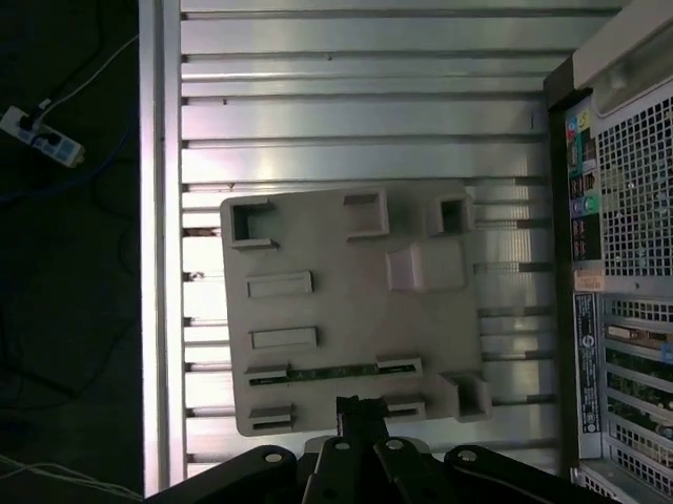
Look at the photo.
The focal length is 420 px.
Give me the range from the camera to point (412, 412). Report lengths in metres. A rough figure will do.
Somewhere near 0.34 m.
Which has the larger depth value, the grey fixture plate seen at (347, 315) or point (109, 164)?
Point (109, 164), by depth.
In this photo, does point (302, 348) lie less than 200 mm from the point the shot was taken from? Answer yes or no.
No.
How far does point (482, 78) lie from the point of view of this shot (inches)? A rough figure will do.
Somewhere near 15 in.
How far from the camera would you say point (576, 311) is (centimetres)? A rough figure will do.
The camera is 36 cm from point (576, 311).
